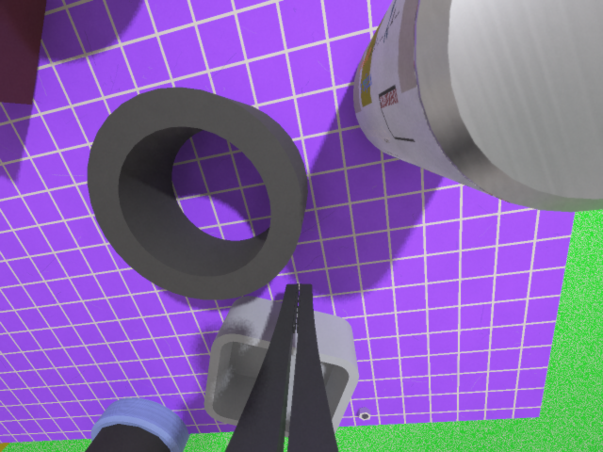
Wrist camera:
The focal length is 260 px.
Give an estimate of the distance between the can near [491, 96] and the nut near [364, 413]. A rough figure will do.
267 mm
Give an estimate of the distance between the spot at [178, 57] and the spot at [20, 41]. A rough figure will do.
82 mm
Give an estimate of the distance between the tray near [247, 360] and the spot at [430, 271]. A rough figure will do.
165 mm
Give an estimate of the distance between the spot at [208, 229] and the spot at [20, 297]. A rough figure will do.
186 mm
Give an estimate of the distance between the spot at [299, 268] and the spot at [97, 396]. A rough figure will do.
257 mm
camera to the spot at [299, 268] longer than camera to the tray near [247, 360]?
nope
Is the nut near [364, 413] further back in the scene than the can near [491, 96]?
yep
